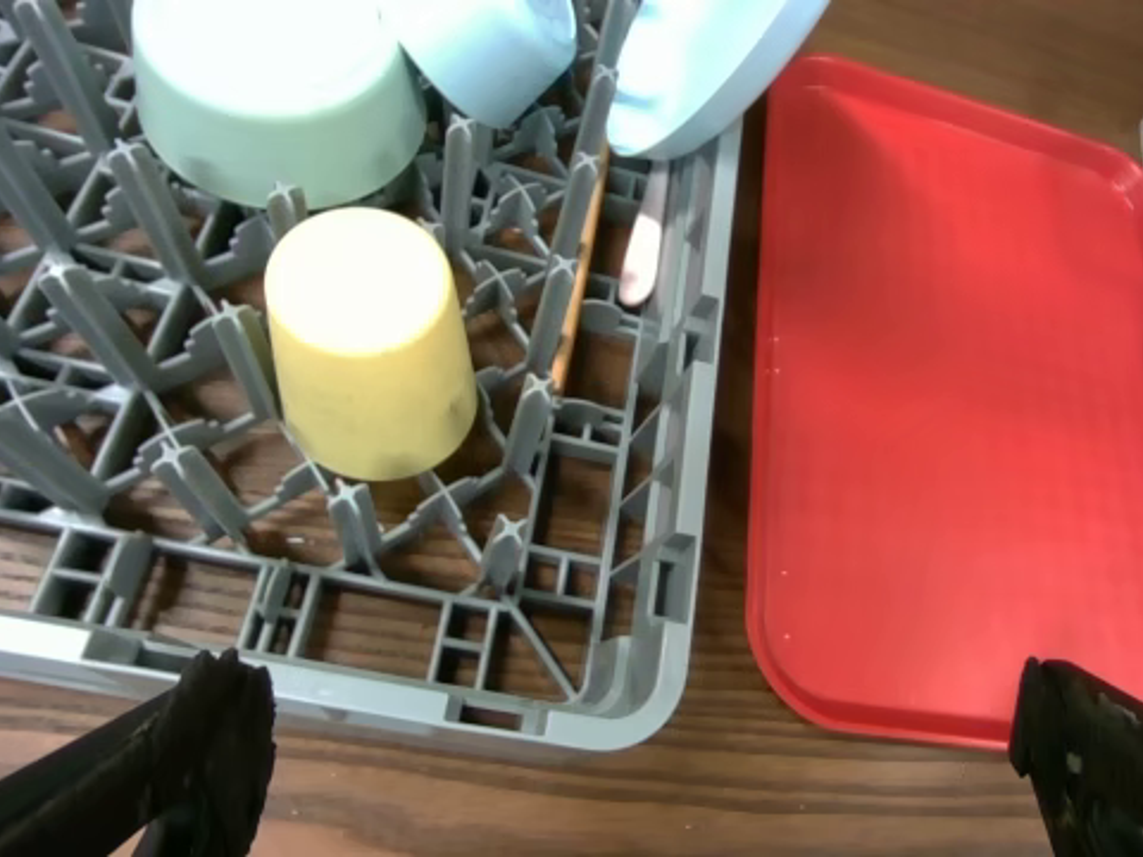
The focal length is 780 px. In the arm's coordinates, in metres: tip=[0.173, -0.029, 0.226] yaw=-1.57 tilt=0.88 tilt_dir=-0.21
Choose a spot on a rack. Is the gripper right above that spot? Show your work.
Rack: pixel (29, 624)
Spot straight below the gripper: (519, 733)
Gap right in the picture: about -0.129 m
Gap up in the picture: about 0.023 m
Picture right, in the arm's axes = (cos(yaw), sin(yaw)) = (cos(-1.57), sin(-1.57)) = (0.001, -1.000)
Picture up, in the arm's axes = (-sin(yaw), cos(yaw)) = (1.000, 0.001)
Move = gap right * picture right + gap up * picture up = -0.129 * (0.001, -1.000) + 0.023 * (1.000, 0.001) = (0.023, 0.129) m
New position = tip + move = (0.173, -0.029) + (0.023, 0.129) = (0.196, 0.100) m
Length of the move = sqrt(0.023^2 + 0.129^2) = 0.131 m
Lined up (within 0.02 m)? 0.131 >= 0.02, so no
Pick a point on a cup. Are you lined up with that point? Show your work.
Cup: pixel (370, 339)
Spot straight below the gripper: (519, 733)
Gap right in the picture: about -0.056 m
Gap up in the picture: about 0.111 m
Picture right, in the arm's axes = (cos(yaw), sin(yaw)) = (cos(-1.57), sin(-1.57)) = (0.001, -1.000)
Picture up, in the arm's axes = (-sin(yaw), cos(yaw)) = (1.000, 0.001)
Move = gap right * picture right + gap up * picture up = -0.056 * (0.001, -1.000) + 0.111 * (1.000, 0.001) = (0.111, 0.056) m
New position = tip + move = (0.173, -0.029) + (0.111, 0.056) = (0.284, 0.027) m
Length of the move = sqrt(0.111^2 + 0.056^2) = 0.124 m
Lined up (within 0.02 m)? 0.124 >= 0.02, so no
